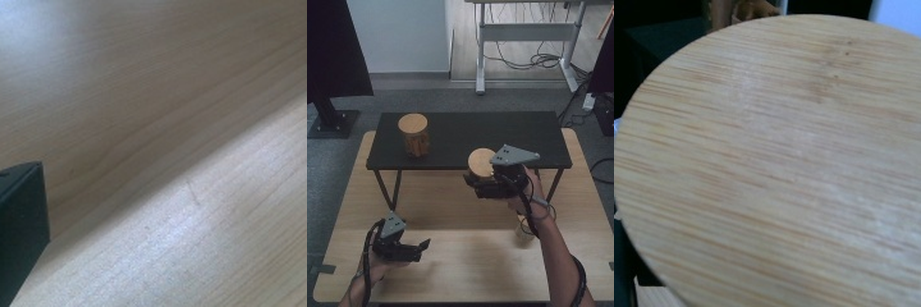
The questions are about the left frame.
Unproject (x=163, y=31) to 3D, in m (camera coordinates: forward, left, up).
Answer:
(0.261, -0.008, 0.091)

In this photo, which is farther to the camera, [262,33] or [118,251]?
[262,33]

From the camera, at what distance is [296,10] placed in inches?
11.02

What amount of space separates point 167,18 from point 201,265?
0.20 m

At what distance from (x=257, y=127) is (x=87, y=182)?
0.331 feet

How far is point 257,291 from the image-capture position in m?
0.14

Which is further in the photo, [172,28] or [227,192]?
[172,28]

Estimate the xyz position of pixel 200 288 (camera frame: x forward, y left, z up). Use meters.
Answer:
(0.145, -0.020, -0.057)

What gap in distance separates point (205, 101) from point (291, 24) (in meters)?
0.12

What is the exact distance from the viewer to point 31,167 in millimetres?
92

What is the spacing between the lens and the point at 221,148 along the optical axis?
0.627ft

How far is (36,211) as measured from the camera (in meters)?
0.09

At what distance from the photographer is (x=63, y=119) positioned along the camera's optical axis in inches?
8.09

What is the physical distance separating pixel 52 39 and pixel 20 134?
3.55 inches

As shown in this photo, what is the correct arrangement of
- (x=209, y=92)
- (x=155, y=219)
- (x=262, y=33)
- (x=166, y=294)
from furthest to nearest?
(x=262, y=33)
(x=209, y=92)
(x=155, y=219)
(x=166, y=294)

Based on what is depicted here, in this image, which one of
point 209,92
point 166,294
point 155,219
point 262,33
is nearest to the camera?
point 166,294

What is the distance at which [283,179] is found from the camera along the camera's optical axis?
0.18 metres

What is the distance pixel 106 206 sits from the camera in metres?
0.17

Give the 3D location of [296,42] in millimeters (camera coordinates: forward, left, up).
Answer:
(253, -106, 82)

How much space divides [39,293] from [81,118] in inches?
3.91

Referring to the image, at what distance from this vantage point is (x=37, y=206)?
0.305 ft

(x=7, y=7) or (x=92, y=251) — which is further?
(x=7, y=7)

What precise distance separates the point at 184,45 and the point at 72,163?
12.2 centimetres
